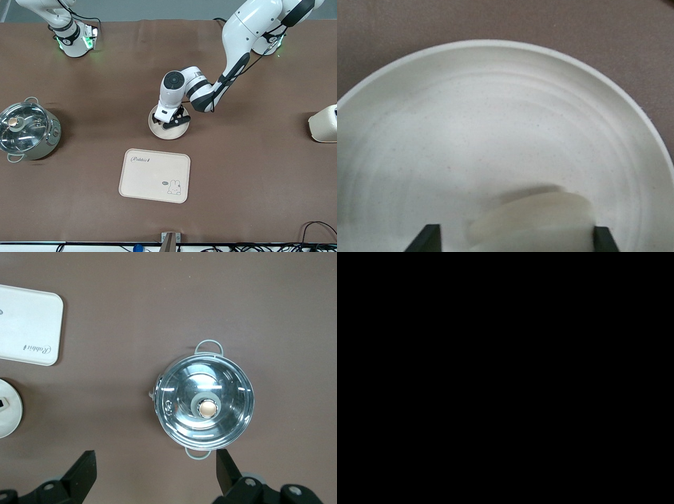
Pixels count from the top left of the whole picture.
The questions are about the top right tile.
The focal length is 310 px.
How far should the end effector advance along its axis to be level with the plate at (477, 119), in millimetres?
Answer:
8 mm.
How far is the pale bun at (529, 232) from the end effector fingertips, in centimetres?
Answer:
3.0 cm.
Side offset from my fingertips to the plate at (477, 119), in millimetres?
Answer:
Left: 21 mm.
